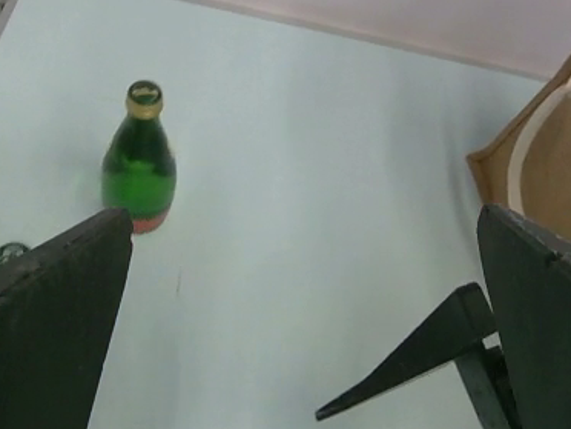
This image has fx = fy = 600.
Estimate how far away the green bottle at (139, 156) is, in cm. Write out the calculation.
True size ≈ 5.6 cm
Edge pixels: (105, 156), (172, 156)
Apparent size = 172 - 105 = 67 px
Depth = focal length × true size / apparent size = 600 × 5.6 / 67 = 50.1 cm
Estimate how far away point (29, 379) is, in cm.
9.6
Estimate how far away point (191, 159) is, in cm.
64.9
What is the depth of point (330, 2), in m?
0.81
